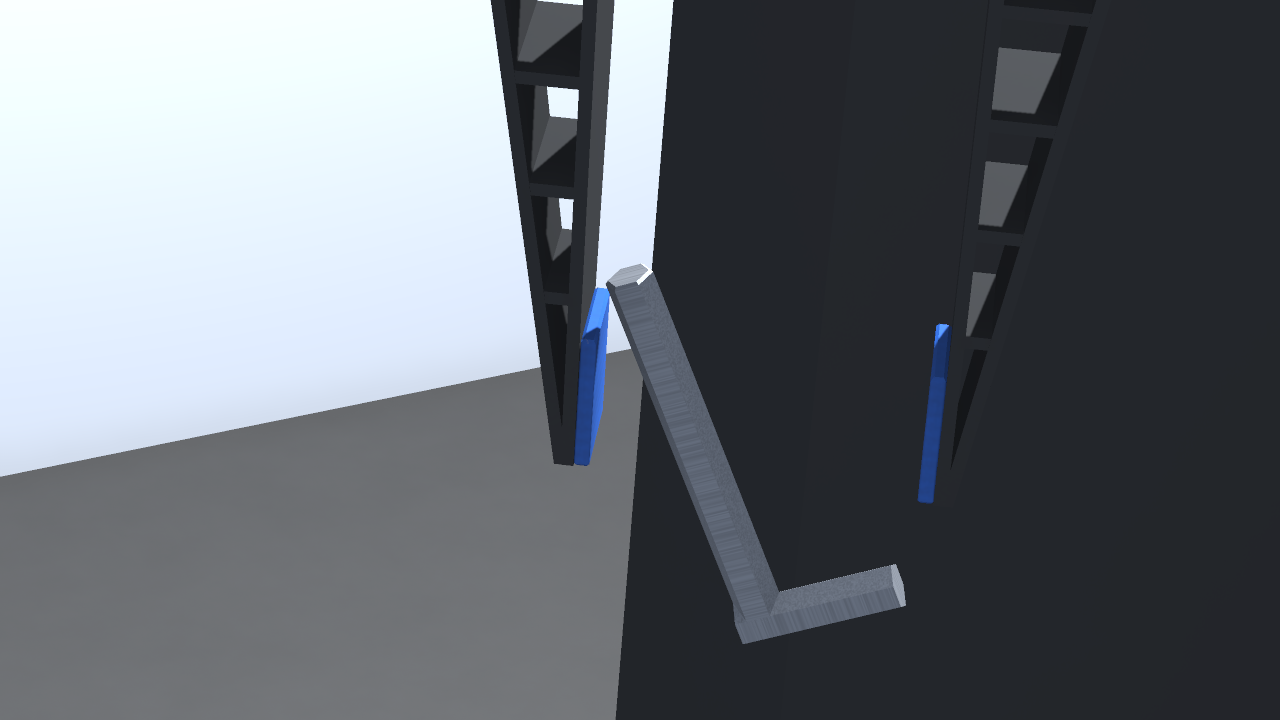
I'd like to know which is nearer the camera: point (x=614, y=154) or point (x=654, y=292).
point (x=654, y=292)
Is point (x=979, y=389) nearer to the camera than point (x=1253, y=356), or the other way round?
point (x=979, y=389)
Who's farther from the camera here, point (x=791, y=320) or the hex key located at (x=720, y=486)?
point (x=791, y=320)
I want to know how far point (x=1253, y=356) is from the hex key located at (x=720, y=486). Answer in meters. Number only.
0.554
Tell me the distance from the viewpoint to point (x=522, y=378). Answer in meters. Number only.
3.018
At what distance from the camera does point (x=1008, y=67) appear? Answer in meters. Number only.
0.571
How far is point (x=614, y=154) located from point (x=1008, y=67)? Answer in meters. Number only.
2.412
